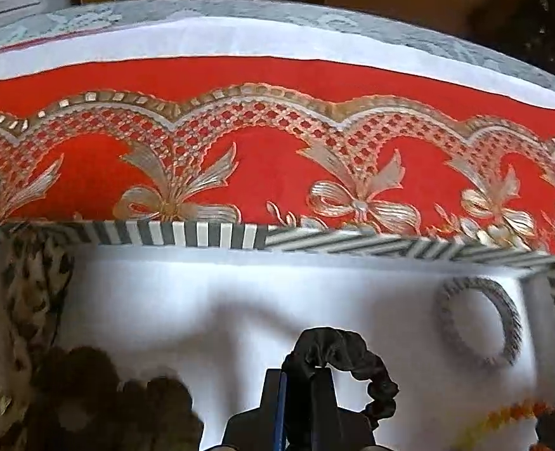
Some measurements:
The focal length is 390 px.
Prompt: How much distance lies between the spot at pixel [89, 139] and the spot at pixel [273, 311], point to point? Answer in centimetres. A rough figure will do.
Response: 16 centimetres

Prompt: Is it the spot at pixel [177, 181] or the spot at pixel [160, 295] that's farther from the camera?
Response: the spot at pixel [177, 181]

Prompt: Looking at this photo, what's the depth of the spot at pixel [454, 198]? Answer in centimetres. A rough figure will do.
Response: I'd say 24 centimetres.

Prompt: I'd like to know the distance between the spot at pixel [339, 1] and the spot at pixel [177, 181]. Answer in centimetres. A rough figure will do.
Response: Roughly 58 centimetres.

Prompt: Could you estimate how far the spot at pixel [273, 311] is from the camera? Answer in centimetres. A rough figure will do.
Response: Roughly 18 centimetres from the viewpoint.

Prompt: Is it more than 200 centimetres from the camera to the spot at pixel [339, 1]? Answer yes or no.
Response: no

